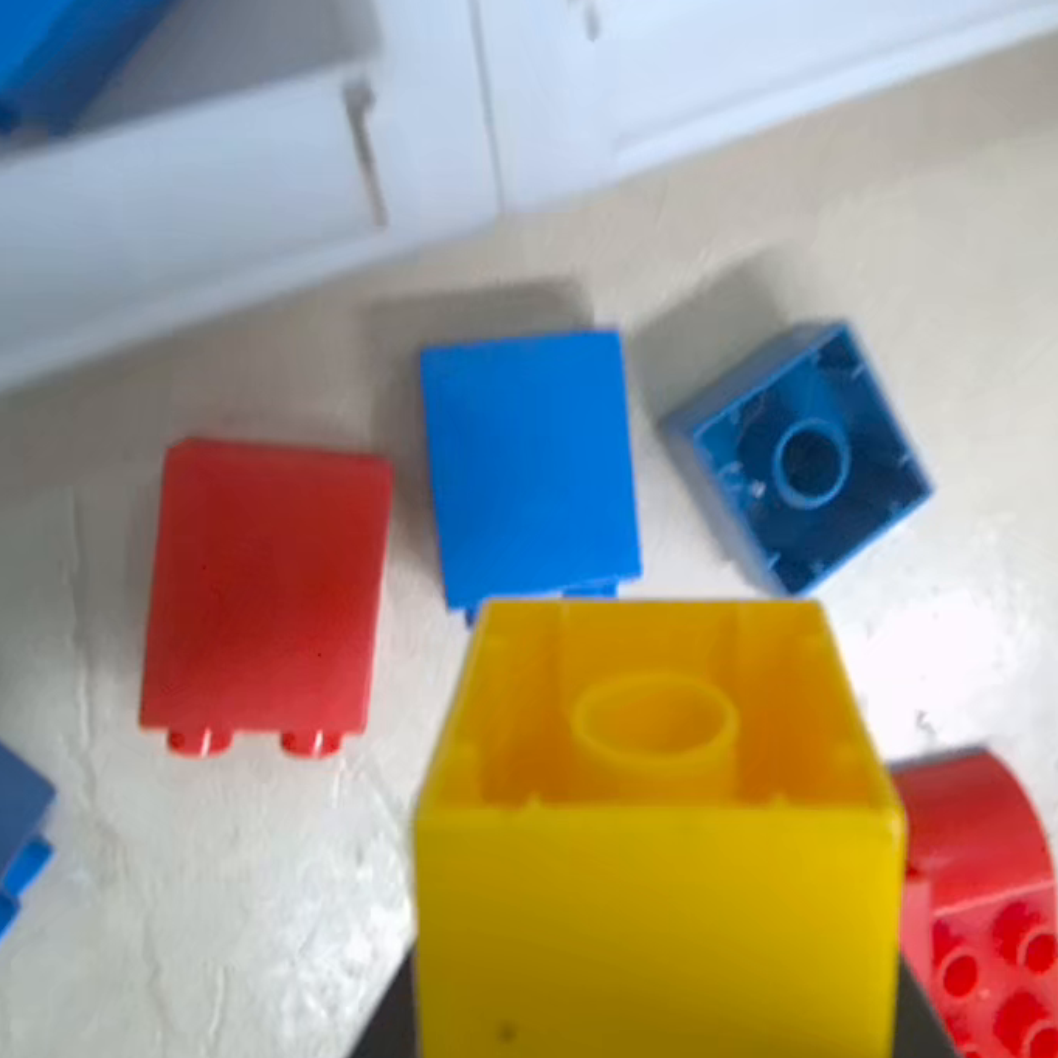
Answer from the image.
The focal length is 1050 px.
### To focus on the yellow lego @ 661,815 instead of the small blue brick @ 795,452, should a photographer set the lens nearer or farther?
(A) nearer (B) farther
(A)

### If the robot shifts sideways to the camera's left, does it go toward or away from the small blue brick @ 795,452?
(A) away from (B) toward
(A)

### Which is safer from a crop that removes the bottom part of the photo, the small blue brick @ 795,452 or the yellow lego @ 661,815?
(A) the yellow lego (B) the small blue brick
(B)

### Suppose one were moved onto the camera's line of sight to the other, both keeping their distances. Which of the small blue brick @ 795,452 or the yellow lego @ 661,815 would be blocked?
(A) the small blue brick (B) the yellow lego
(A)

